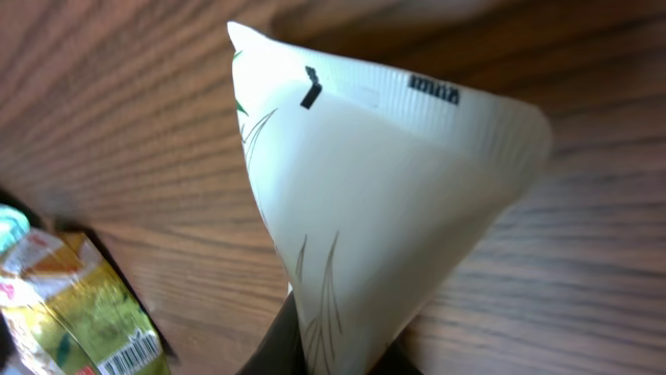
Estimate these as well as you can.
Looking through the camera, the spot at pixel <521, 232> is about 0.094 meters away.
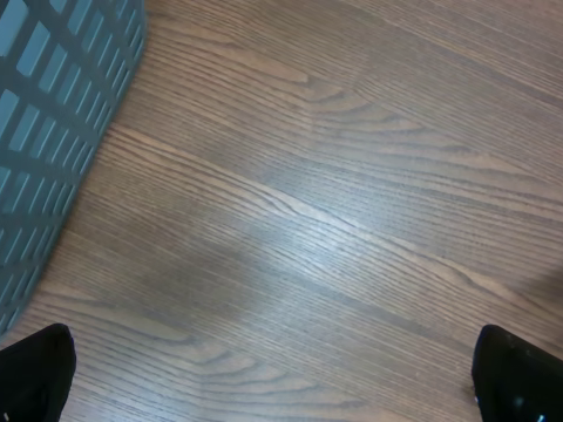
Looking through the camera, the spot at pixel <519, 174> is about 0.407 meters away.
